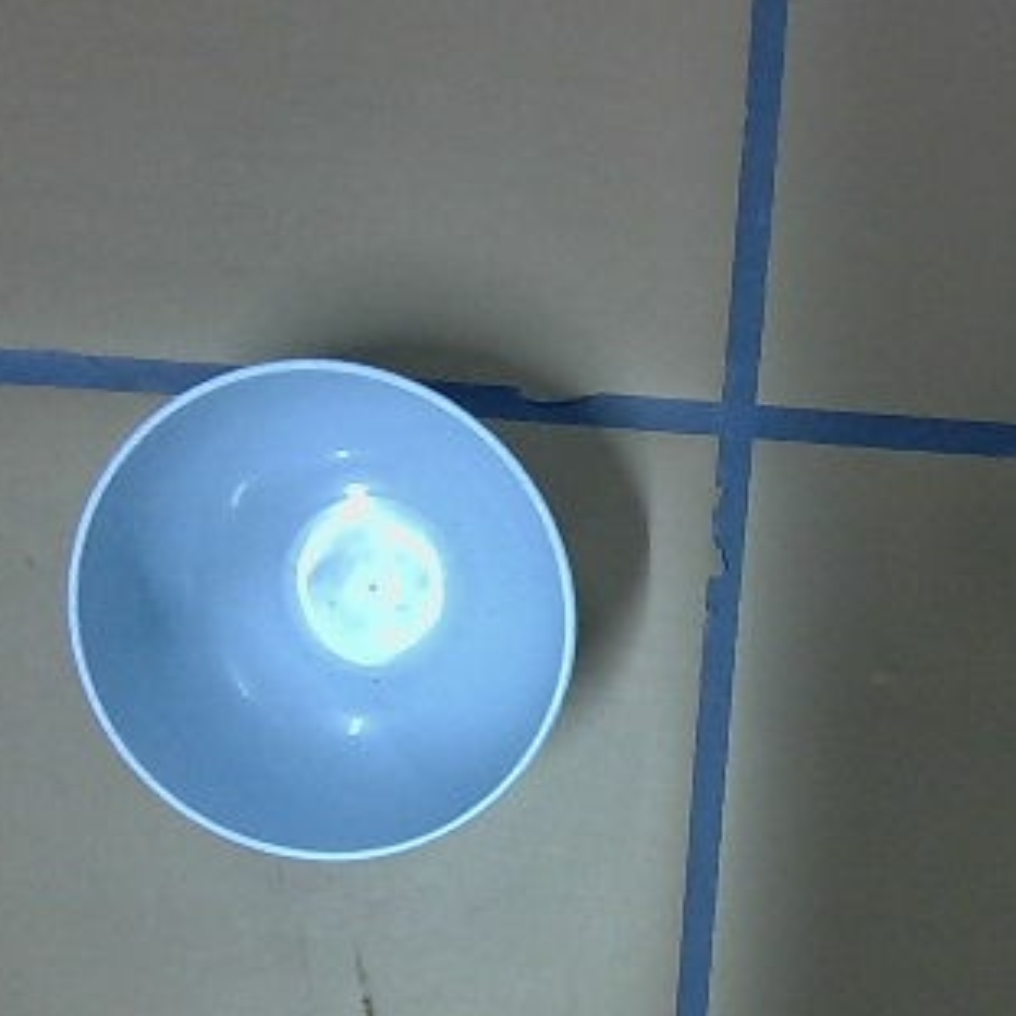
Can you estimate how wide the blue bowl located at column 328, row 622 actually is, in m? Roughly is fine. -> Approx. 0.13 m
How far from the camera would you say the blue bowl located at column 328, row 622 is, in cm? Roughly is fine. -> Approx. 45 cm
